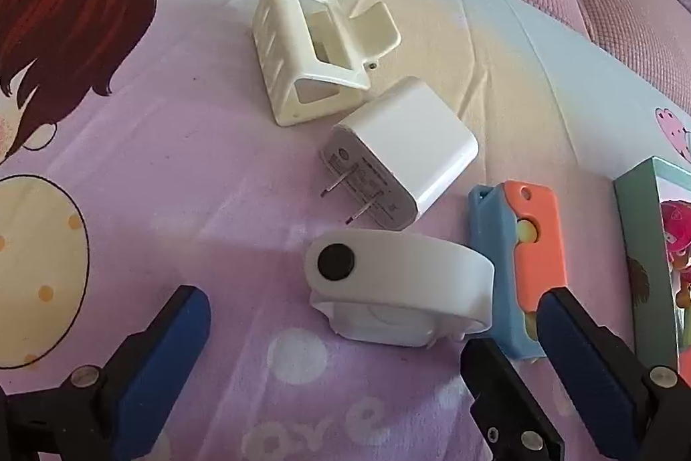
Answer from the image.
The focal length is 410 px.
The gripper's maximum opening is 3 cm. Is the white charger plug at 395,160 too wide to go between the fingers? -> yep
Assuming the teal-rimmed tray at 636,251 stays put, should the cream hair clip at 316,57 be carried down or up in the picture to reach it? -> down
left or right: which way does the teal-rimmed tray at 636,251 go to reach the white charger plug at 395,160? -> left
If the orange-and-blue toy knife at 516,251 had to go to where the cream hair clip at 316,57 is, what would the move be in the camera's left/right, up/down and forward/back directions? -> left 7.3 cm, up 7.0 cm and back 0.1 cm
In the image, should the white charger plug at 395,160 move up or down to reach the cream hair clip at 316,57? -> up
